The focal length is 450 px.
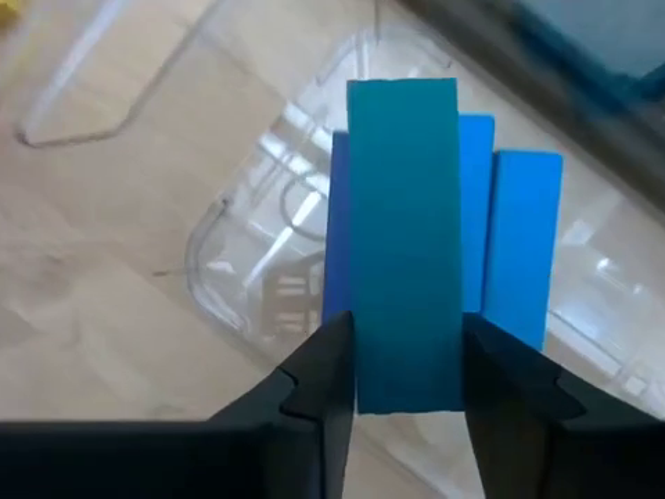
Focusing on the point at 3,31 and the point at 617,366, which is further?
the point at 3,31

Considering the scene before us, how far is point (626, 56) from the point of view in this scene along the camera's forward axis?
16.2cm

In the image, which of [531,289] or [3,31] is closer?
[531,289]

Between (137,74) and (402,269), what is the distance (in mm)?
159

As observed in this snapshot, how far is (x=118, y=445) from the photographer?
0.037 metres

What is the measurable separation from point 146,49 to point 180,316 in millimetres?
113

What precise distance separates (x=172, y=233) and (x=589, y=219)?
17.3 centimetres

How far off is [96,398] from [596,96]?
0.236 m

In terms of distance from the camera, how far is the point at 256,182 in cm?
19.0

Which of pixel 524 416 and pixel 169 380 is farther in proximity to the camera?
pixel 169 380

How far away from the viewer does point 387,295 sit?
0.309 ft

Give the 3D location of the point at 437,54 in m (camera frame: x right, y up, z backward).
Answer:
(0.043, 0.080, -0.181)

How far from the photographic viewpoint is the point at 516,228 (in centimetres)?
16.1

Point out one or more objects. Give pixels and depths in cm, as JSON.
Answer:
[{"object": "long teal block", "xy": [402, 243], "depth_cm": 9.4}]

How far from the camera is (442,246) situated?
9.3 cm

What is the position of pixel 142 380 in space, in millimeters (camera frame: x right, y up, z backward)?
(-80, -56, -196)

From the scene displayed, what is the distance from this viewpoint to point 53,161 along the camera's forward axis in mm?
197

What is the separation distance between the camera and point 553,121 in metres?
0.175
